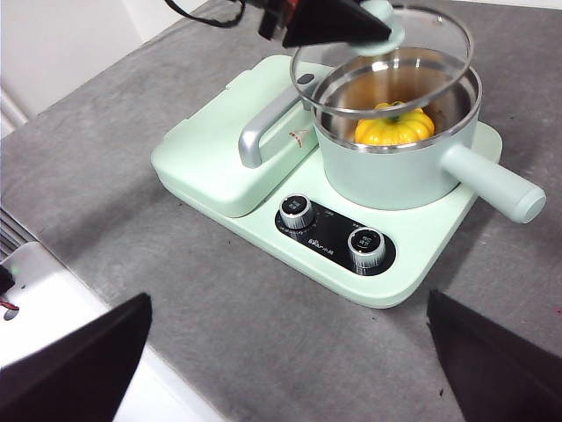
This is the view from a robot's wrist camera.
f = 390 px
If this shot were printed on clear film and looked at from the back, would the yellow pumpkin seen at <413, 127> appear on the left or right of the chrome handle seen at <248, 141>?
left
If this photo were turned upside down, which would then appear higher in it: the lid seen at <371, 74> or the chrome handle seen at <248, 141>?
the chrome handle
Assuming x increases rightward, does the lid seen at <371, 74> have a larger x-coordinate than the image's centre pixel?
yes
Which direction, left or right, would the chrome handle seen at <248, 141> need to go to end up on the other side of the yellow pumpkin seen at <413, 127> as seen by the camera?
right
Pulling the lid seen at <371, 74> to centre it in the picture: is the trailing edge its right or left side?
right
